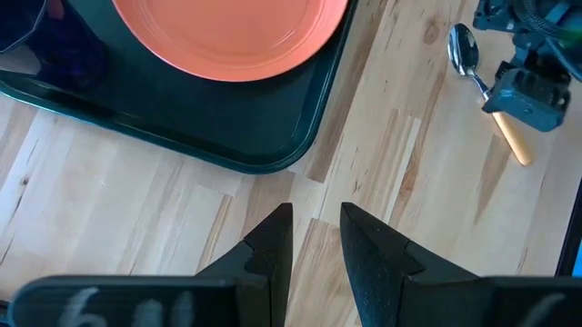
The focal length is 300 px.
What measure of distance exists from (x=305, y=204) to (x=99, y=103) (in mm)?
245

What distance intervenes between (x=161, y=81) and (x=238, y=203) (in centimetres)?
15.7

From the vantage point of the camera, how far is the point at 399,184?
0.346m

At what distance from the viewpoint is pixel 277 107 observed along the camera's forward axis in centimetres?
33.0

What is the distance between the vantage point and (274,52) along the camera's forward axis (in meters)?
0.324

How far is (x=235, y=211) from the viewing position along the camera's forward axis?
1.055ft

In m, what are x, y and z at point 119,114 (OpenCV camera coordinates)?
(-0.183, -0.054, 0.308)

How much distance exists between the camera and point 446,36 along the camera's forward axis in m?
0.362

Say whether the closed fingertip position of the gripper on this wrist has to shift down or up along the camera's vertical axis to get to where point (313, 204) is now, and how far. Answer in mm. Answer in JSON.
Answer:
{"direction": "down", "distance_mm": 25}

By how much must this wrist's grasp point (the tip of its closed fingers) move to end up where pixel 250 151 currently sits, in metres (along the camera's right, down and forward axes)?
(-0.057, -0.035, 0.214)

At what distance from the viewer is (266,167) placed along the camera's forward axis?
1.024 feet

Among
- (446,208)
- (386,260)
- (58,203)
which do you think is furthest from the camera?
(446,208)

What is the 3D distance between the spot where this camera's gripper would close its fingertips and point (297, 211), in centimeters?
22.3

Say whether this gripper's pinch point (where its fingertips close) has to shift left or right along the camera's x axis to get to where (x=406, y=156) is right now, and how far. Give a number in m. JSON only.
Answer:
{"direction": "right", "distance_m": 0.125}

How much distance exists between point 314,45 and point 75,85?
0.248 metres

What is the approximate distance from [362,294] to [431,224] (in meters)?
0.304

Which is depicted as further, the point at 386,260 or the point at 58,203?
the point at 58,203

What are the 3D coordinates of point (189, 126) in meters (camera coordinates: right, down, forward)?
(-0.112, -0.043, 0.317)

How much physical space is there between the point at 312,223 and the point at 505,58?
1.056 ft

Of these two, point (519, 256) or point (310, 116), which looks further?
point (519, 256)

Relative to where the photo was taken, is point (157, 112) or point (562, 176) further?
point (562, 176)

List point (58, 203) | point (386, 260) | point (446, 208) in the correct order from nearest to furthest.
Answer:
point (386, 260), point (58, 203), point (446, 208)

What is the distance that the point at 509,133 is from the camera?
1.176ft

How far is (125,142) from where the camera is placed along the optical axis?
0.310 meters

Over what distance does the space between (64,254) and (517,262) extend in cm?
51.7

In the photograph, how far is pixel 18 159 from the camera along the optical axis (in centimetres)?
29.6

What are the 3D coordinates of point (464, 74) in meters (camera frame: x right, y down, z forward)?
(0.211, -0.112, 0.359)
